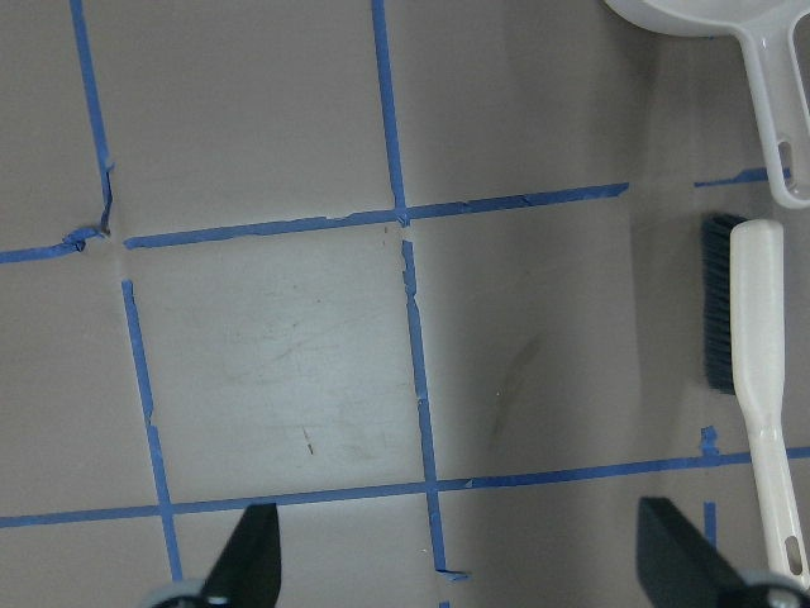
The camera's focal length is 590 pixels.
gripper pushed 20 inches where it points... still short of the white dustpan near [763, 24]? No
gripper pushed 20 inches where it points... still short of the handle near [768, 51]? No
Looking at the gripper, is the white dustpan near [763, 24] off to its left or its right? Right
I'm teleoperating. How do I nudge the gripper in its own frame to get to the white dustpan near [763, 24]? Right by 8.9 inches, then up by 8.6 inches, then forward by 10.3 inches
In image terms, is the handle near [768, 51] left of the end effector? No
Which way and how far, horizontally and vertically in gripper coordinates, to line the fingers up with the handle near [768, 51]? Right by 9.0 inches, then up by 7.9 inches
